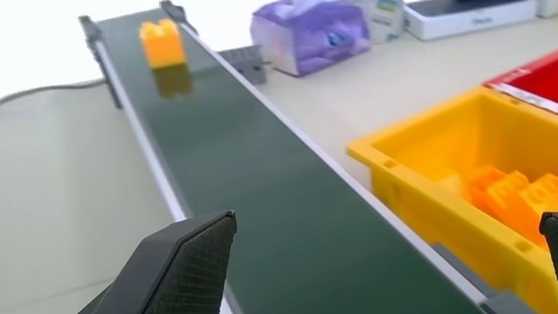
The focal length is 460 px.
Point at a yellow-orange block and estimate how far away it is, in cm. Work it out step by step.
Position in the image: (159, 38)
Opposite edges: (142, 48), (179, 39)
Size in the image = sqrt((179 - 142)**2 + (48 - 39)**2) = 38 px
Real size ~ 3.5 cm
Distance = focal length * real size / size in the image = 460 * 3.5 / 38 = 42.4 cm
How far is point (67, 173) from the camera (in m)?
0.405
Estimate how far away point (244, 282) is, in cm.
18.3
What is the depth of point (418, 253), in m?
0.195
